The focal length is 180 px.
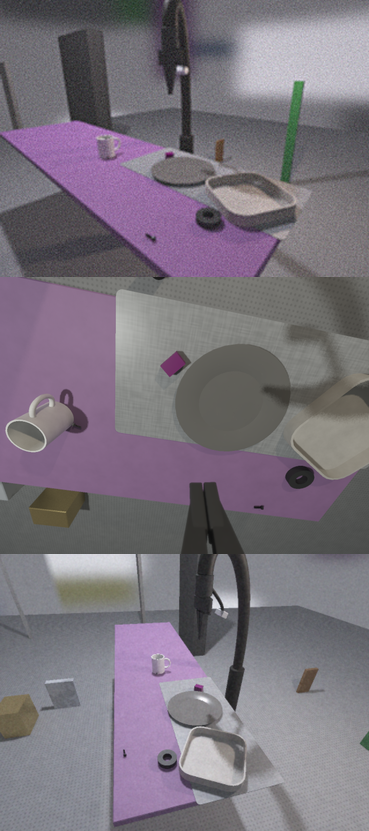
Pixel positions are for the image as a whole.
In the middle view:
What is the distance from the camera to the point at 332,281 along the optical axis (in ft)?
2.725

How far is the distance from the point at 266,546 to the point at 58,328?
90.65 inches

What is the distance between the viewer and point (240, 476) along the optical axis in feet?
1.654

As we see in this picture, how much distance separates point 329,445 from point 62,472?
0.726 meters

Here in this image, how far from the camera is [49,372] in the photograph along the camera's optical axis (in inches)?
14.87

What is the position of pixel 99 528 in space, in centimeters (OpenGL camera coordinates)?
(-79.1, -105.3, -164.3)

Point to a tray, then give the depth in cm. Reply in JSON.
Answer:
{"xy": [334, 429], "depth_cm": 42.9}

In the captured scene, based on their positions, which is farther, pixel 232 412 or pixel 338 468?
pixel 338 468

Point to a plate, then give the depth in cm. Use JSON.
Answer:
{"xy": [232, 397], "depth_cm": 39.5}

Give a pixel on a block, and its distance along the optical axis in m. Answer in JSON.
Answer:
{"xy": [173, 364], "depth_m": 0.341}

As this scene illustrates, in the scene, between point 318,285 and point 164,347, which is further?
point 318,285

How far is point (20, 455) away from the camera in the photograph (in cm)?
47.4

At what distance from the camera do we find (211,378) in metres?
0.375

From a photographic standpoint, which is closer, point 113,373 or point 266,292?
point 113,373

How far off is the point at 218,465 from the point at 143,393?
0.911 feet

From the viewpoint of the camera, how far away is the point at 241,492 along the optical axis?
0.531 m

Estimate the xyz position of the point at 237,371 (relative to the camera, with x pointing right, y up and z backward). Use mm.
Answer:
(112, 92, -369)

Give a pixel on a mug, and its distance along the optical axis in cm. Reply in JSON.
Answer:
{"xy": [43, 419], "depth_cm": 34.7}

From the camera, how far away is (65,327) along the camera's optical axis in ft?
1.118

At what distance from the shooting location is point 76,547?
1777 millimetres

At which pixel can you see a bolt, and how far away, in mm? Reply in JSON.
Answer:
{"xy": [76, 425], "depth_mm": 427}

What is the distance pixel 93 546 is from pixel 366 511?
2.543 metres
